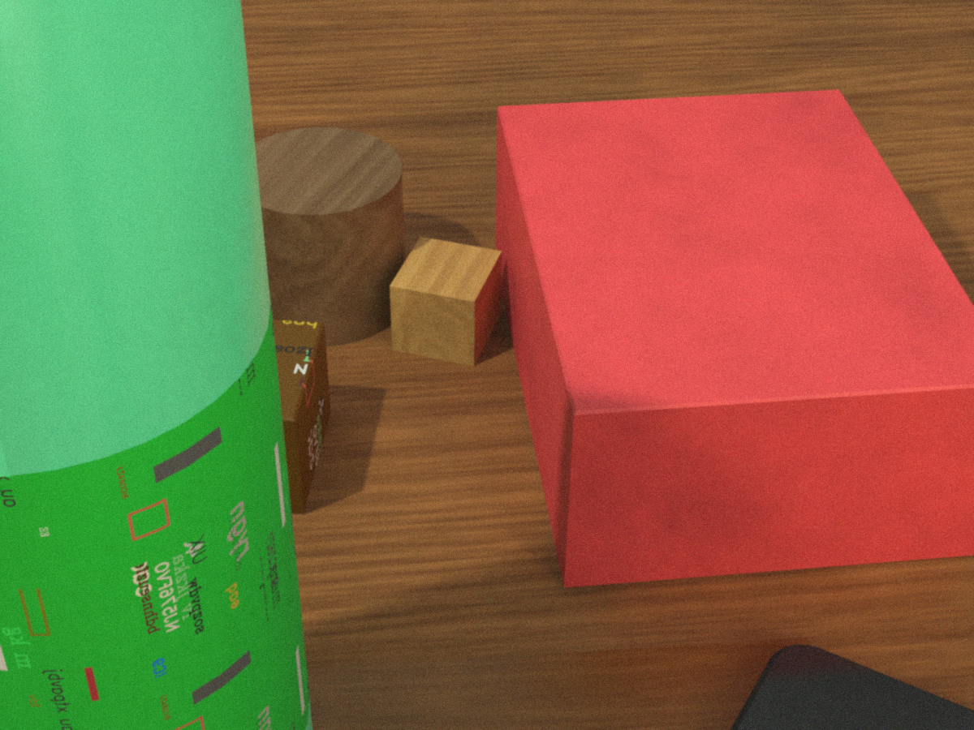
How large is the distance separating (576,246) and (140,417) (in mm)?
233

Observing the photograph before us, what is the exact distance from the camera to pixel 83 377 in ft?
0.809

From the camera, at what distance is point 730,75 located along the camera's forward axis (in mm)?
702

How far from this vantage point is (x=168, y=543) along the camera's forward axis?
277 mm

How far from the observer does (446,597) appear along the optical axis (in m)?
0.445

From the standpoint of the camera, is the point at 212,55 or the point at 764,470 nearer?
the point at 212,55

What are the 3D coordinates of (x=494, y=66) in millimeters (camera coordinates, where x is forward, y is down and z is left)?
(708, -139, -4)

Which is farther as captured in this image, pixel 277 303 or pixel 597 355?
pixel 277 303

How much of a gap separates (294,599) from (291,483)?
135 mm

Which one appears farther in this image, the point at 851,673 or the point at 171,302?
the point at 851,673

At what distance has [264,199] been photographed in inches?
20.18

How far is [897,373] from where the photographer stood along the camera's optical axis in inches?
16.56

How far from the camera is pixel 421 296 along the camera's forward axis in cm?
51.9

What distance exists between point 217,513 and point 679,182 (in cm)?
25.8

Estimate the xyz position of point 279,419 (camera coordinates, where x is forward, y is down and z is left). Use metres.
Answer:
(0.305, 0.011, 0.041)

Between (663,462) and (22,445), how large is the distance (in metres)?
0.212

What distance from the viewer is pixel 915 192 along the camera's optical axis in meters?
0.623
